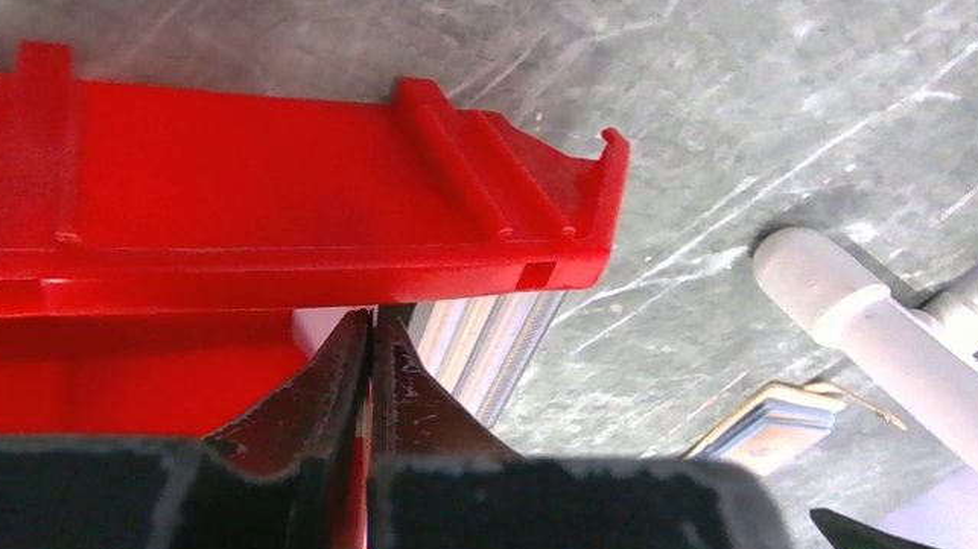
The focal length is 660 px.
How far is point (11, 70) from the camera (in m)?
0.148
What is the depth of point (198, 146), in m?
0.141
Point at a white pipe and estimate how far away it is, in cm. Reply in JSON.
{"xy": [817, 282], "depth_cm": 26.1}
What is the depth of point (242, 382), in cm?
21.1
